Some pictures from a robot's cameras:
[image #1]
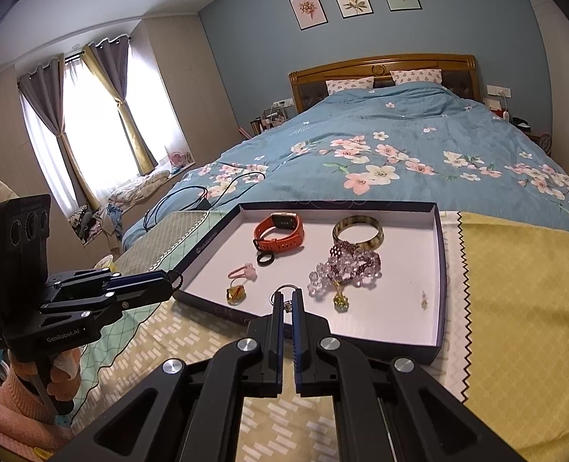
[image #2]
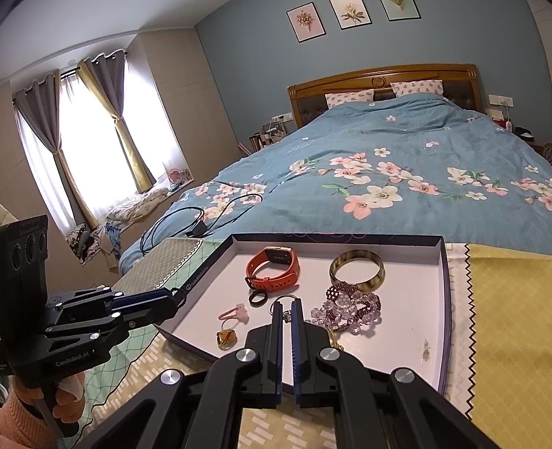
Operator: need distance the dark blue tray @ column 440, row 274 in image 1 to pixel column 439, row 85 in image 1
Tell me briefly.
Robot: Roughly 1898 millimetres.
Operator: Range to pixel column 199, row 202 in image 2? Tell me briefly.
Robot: Pixel column 199, row 202 in image 2 sits about 1041 millimetres away.
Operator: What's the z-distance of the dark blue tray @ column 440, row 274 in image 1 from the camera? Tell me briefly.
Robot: About 178 millimetres from the camera.
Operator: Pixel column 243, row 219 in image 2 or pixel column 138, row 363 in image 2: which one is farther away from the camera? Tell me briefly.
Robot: Pixel column 243, row 219 in image 2 sits farther back.
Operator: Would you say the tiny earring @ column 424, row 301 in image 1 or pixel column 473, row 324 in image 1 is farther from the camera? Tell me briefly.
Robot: Probably the tiny earring @ column 424, row 301 in image 1.
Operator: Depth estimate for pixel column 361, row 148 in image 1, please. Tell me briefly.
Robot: Roughly 709 millimetres.
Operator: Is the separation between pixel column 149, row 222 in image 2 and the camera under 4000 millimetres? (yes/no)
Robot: yes
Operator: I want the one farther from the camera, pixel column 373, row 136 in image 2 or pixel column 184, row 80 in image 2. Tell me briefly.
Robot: Pixel column 184, row 80 in image 2 is more distant.
